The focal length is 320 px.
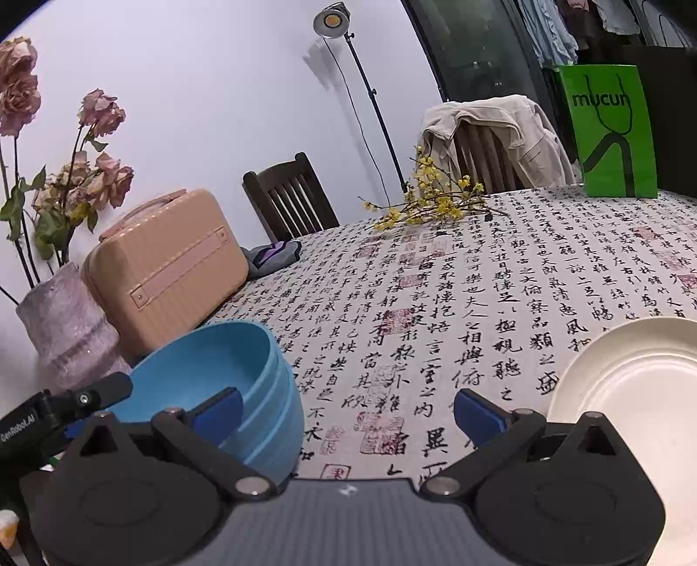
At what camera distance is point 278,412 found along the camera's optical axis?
0.646ft

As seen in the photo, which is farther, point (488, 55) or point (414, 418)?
point (488, 55)

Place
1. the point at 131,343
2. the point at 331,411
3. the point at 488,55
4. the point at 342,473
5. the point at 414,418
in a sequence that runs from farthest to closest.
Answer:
1. the point at 488,55
2. the point at 131,343
3. the point at 331,411
4. the point at 414,418
5. the point at 342,473

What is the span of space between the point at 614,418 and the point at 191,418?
24.9 centimetres

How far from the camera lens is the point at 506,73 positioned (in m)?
1.433

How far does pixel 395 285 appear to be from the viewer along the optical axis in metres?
0.456

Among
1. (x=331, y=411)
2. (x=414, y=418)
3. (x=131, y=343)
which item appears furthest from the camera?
(x=131, y=343)

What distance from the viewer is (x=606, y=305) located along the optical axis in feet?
0.856

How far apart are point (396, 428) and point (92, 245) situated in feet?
2.036

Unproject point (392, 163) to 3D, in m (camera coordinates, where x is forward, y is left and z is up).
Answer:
(1.746, -0.253, 0.883)

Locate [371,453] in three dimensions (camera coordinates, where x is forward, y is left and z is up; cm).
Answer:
(23.7, -1.7, -10.9)

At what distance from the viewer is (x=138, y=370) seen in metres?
0.241

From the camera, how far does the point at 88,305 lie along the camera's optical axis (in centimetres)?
36.2

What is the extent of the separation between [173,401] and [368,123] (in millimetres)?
1817

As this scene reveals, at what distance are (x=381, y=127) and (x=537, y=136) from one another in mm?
936

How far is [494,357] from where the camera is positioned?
0.900ft

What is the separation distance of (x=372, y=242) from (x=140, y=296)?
45.3cm

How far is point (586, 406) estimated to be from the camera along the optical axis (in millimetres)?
170

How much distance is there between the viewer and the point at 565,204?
19.73 inches

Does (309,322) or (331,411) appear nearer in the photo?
(331,411)

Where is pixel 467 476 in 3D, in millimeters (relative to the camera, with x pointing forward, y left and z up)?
(59, -25, -34)

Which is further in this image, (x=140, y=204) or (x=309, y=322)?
(x=140, y=204)

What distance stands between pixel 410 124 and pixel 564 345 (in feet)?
5.917
